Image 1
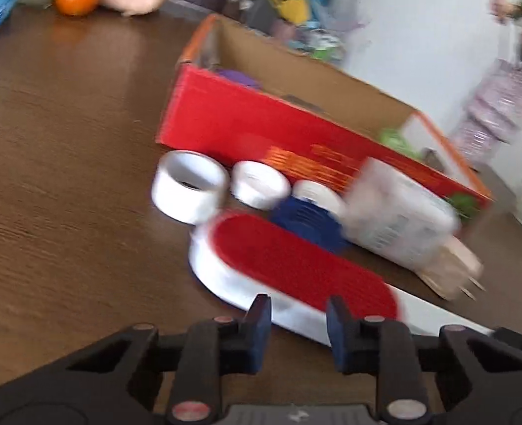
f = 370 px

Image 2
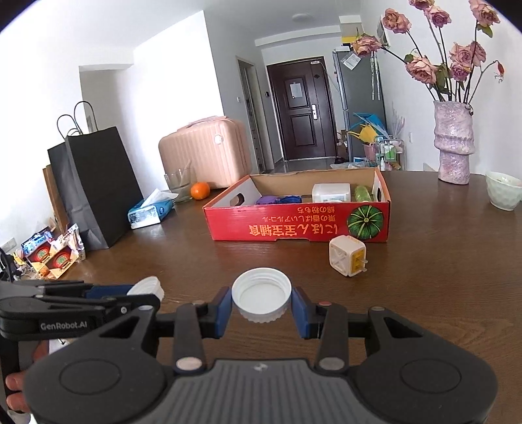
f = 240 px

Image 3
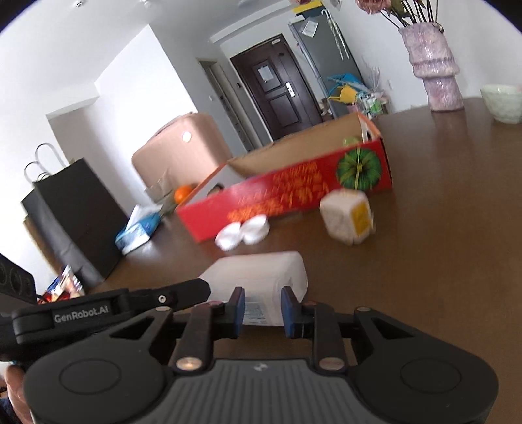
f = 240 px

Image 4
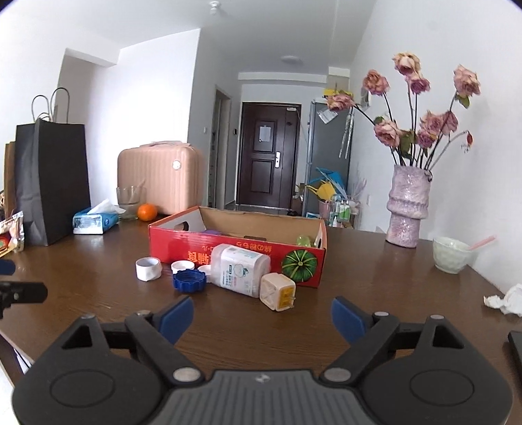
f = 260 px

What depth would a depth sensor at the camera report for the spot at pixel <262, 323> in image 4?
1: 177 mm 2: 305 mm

2: 305 mm

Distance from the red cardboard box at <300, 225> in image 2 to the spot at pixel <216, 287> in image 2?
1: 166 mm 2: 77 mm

1: 166 mm

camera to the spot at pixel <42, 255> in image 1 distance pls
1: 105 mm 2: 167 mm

2: 167 mm

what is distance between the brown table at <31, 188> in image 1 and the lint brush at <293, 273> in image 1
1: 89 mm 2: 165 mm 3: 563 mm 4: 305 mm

2: 165 mm

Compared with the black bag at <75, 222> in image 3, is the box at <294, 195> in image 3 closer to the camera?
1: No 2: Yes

2: Yes

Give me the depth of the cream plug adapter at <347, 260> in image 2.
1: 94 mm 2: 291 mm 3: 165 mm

2: 291 mm

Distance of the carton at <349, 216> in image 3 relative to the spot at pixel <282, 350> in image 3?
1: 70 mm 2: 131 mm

2: 131 mm

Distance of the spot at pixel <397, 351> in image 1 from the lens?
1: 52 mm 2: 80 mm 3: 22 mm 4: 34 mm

2: 80 mm

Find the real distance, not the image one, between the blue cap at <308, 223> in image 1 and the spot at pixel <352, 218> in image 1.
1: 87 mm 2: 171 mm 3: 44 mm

3: 44 mm

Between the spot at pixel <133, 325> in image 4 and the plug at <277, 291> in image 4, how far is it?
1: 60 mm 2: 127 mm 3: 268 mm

3: 268 mm

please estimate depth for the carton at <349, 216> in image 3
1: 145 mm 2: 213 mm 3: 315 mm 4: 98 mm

2: 213 mm

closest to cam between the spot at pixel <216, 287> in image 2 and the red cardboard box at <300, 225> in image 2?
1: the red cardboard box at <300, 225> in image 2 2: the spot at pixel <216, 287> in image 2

2: the spot at pixel <216, 287> in image 2

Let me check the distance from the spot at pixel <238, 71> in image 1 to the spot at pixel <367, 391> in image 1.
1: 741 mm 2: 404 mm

2: 404 mm

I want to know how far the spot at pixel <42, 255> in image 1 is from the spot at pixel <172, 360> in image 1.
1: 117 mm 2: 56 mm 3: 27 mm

1: 117 mm

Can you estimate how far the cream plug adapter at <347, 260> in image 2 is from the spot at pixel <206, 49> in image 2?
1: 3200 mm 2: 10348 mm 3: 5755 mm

1: 3200 mm

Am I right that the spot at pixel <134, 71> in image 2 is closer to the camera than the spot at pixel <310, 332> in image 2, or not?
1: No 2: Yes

1: No

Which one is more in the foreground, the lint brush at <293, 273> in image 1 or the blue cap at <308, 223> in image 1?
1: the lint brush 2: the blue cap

1: the lint brush

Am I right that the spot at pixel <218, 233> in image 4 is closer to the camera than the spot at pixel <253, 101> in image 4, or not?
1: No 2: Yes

2: Yes

